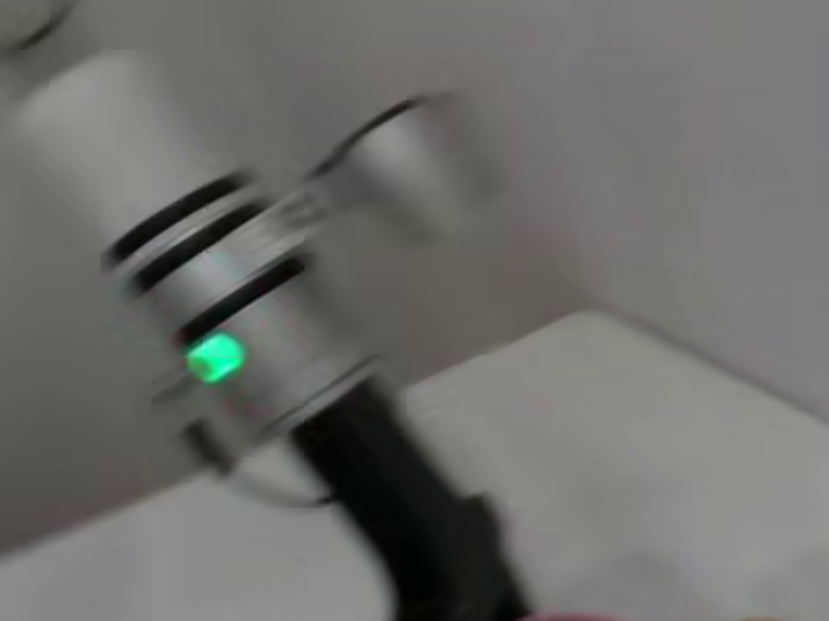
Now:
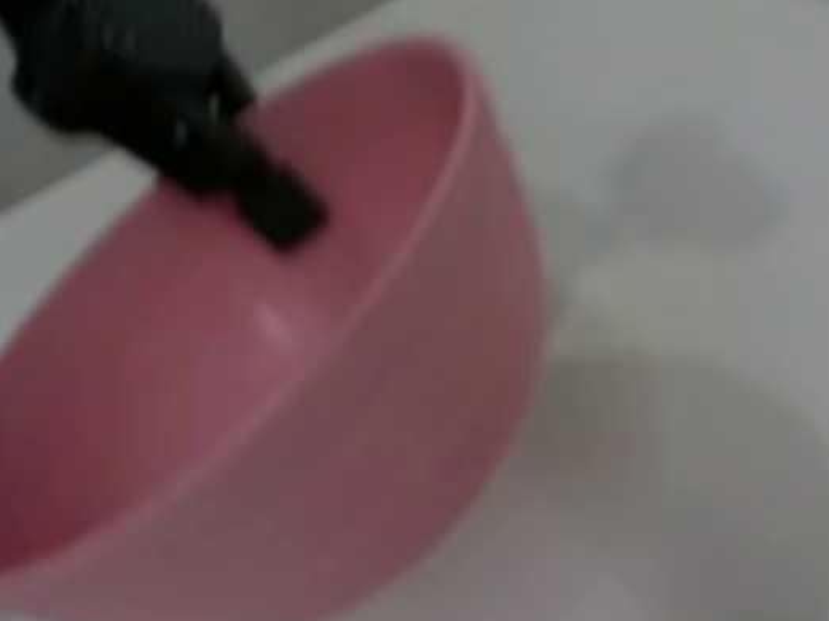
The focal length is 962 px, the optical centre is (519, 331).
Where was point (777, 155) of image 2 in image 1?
[743, 559]
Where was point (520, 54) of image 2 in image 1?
[557, 435]
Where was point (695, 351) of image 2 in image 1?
out of view
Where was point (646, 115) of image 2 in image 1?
[649, 507]
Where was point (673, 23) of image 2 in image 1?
[675, 426]
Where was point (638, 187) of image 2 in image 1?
[638, 571]
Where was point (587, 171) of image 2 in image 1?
[601, 551]
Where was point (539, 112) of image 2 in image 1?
[568, 491]
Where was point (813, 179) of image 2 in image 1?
[768, 585]
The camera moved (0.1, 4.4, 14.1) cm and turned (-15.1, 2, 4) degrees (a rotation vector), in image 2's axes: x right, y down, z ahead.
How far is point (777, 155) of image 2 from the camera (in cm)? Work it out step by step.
In image 1: (743, 559)
Lens distortion: small
With the camera's turn undone = (743, 559) rotated by (15.1, -2, -4) degrees = (709, 286)
Shift in y = 286 - 155 = 131 px
Pixels from centre = 286 - 331 = -45 px
Depth = (focal length * move down - pixels from centre * move ahead) / shift = (962 * 4.4 - (-45) * 14.1) / 131 = (4232.8 - (-634.5)) / 131 = 4867.3 / 131 = 37.2 cm
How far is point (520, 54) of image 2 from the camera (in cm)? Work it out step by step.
In image 1: (557, 435)
Lens distortion: small
With the camera's turn undone = (557, 435) rotated by (15.1, -2, -4) degrees = (522, 178)
Shift in y = 178 - 54 = 124 px
Pixels from centre = 178 - 331 = -153 px
Depth = (focal length * move down - pixels from centre * move ahead) / shift = (962 * 4.4 - (-153) * 14.1) / 124 = (4232.8 - (-2157.3)) / 124 = 6390.1 / 124 = 51.5 cm
